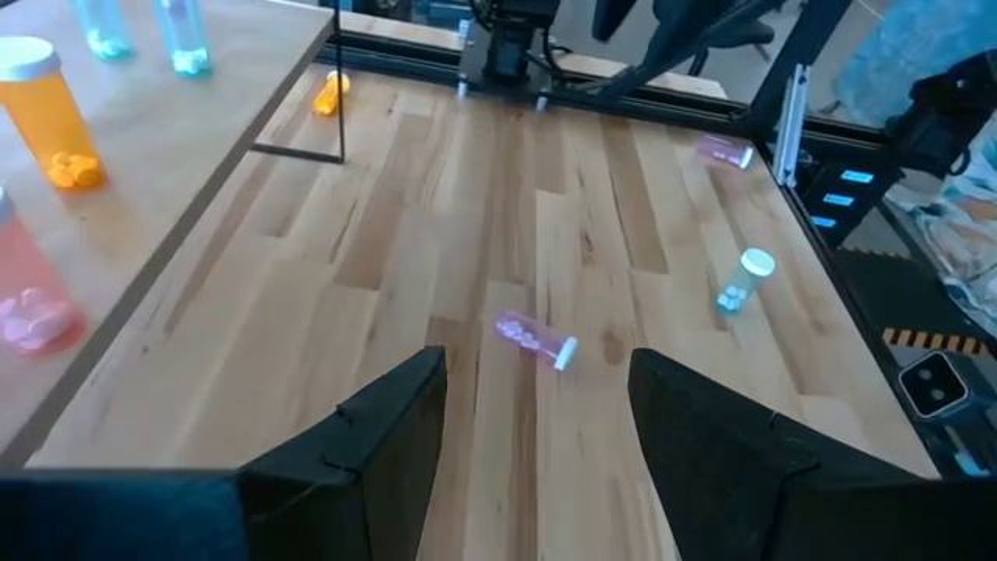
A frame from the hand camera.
Operator question: is the small orange plastic medicine bottle at [36, 98] to the gripper's left in this view? (yes/no)
yes
How far past the fingertips, in the pointing direction, is the pink bottle at [517, 328]?
0.279 m
Tell me if the tool tip is pointed at the pink bottle at [517, 328] with no more than 0.05 m of miss. (yes/no)
no
How far is it, along the gripper's heading, from the fingertips to the small orange plastic medicine bottle at [36, 98]?
0.124 m
